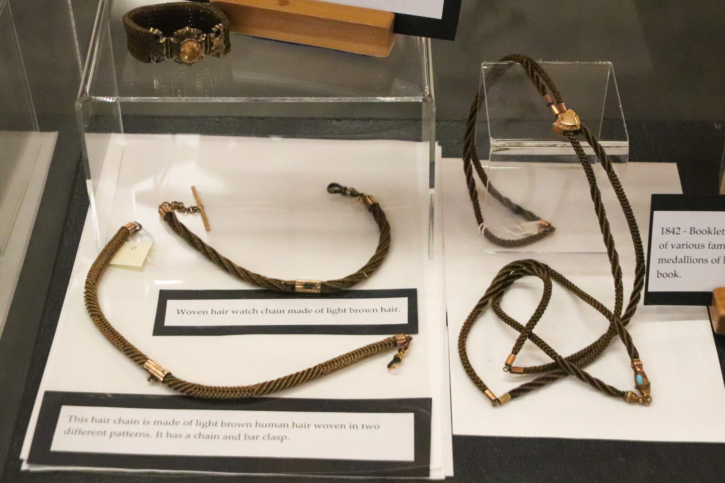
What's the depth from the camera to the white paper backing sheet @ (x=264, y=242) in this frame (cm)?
72 cm
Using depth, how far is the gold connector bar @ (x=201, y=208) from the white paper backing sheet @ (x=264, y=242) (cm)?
5 cm
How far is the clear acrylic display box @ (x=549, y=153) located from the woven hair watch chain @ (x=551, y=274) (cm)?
7 cm
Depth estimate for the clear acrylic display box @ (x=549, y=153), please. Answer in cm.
70 cm
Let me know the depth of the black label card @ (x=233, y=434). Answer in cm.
63 cm
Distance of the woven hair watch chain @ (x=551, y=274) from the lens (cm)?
68 cm
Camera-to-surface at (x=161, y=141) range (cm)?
79 cm
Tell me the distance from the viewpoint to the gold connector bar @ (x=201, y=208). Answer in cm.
73 cm
